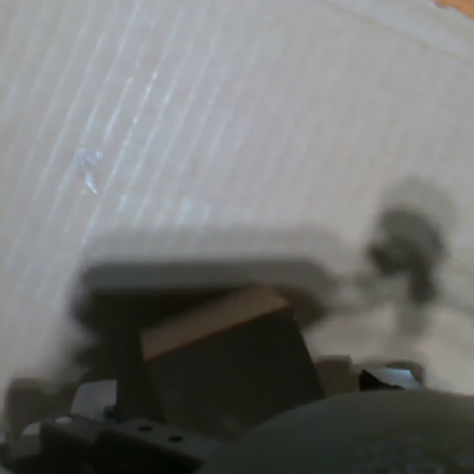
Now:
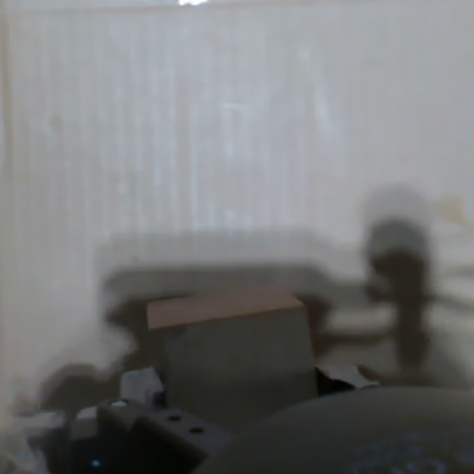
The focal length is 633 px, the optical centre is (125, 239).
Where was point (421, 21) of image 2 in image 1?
out of view
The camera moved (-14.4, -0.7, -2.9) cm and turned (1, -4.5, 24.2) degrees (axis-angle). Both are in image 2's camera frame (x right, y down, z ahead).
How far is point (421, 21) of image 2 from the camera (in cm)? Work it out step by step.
Match in image 1: out of view, so can't triangulate
Depth ≈ 27.0 cm
